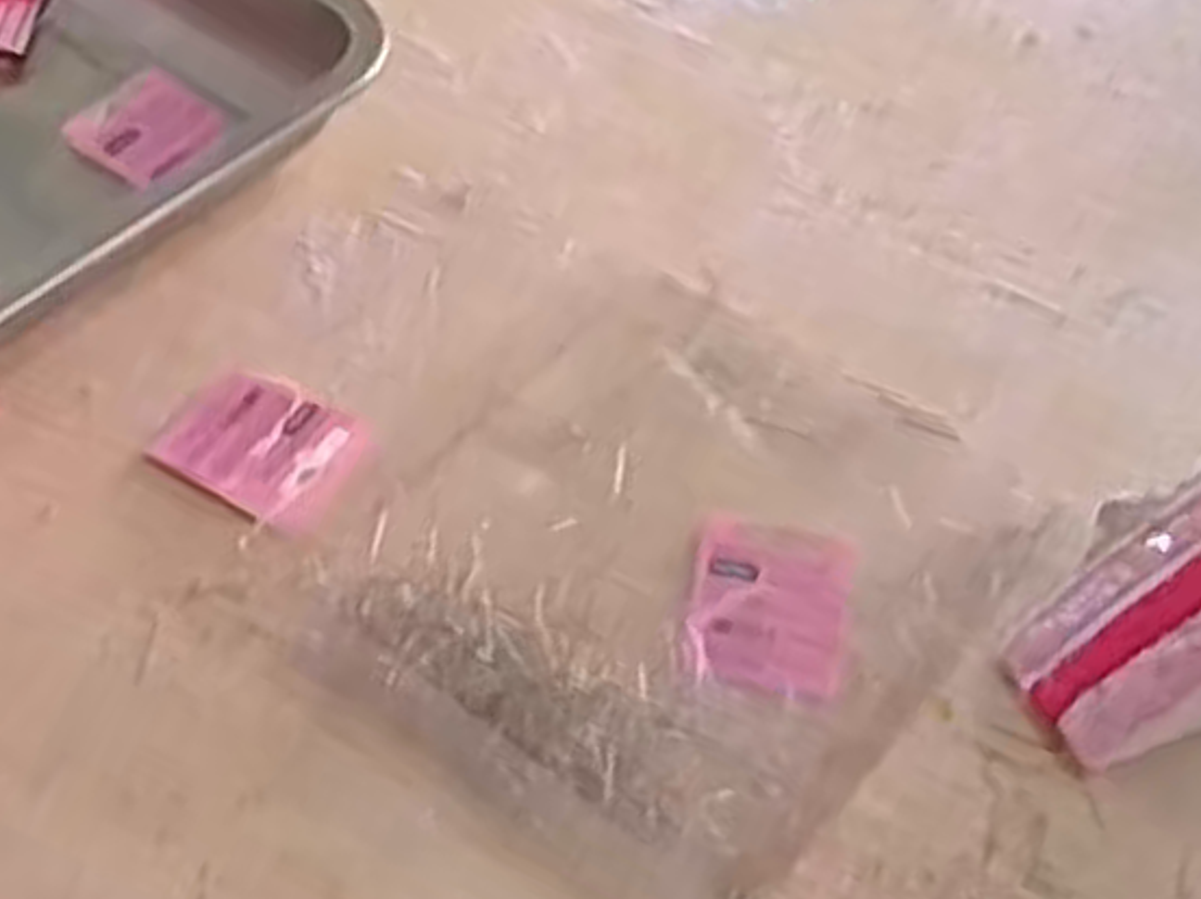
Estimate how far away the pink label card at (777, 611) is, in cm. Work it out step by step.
Opposite edges: (776, 527), (776, 701)
True span ≈ 5.1 cm
Span in the image = 701 - 527 = 174 px
Focal length ≈ 1650 px
Depth = focal length · true span / span in the image = 1650 · 5.1 / 174 = 48.4 cm
